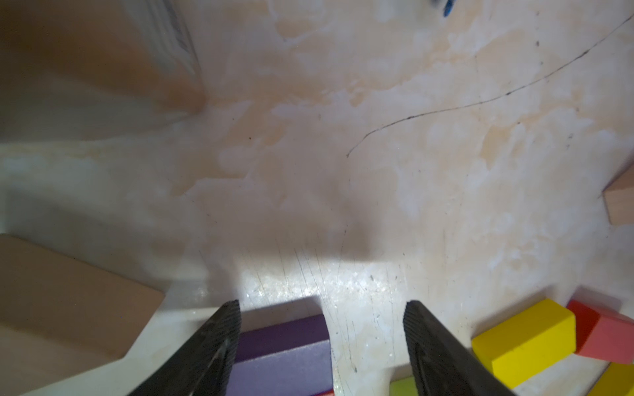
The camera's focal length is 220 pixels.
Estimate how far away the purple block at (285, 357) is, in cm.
9.7
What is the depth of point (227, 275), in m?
0.100
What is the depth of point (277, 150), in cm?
9.3
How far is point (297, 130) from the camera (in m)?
0.093
